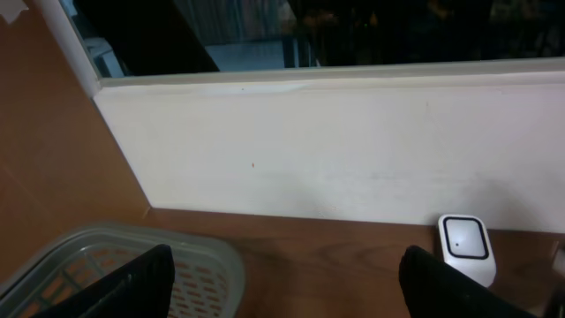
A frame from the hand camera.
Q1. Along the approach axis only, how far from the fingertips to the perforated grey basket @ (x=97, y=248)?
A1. Approx. 248 mm.

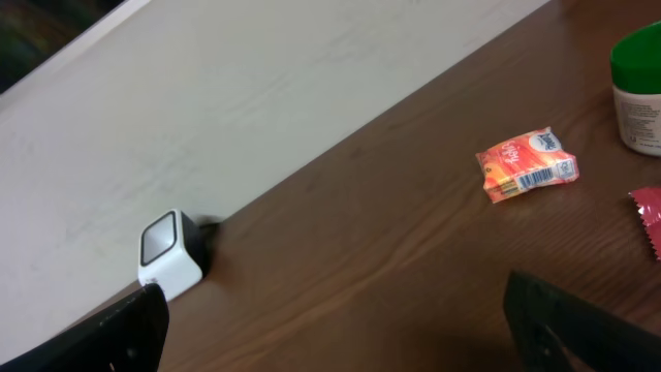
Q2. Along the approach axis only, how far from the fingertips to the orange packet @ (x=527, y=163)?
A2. Approx. 202 mm.

